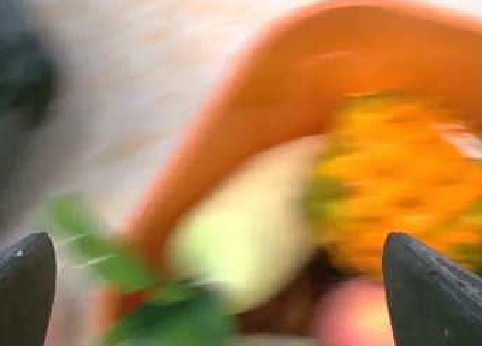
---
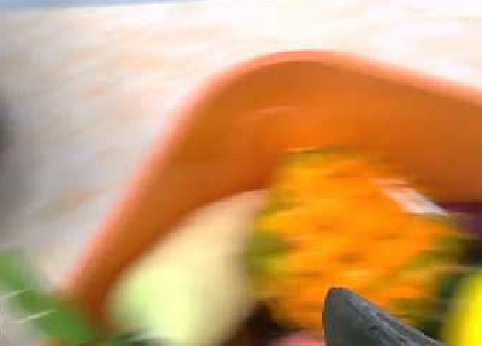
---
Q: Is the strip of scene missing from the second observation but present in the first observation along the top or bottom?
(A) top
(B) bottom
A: (B)
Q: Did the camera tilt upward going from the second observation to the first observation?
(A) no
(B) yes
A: (A)
